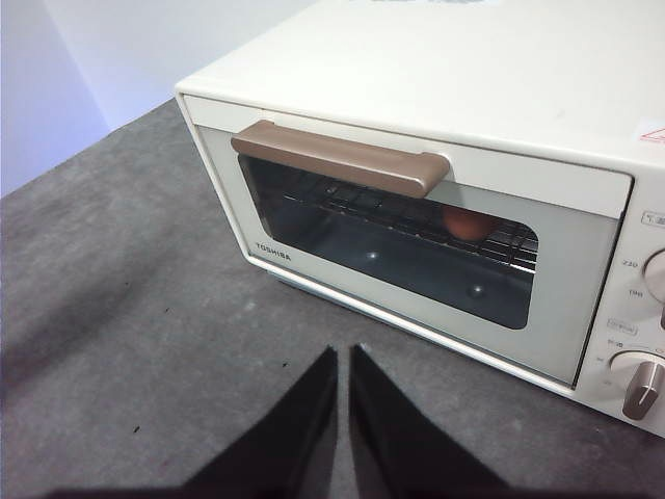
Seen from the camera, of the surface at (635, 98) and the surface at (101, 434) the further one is the surface at (101, 434).
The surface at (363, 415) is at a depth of 9 cm.
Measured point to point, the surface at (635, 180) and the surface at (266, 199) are 27 cm apart.
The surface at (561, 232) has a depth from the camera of 23 cm.
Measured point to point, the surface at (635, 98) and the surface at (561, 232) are 7 cm apart.
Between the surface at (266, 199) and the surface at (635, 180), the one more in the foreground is the surface at (635, 180).
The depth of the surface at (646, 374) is 24 cm.
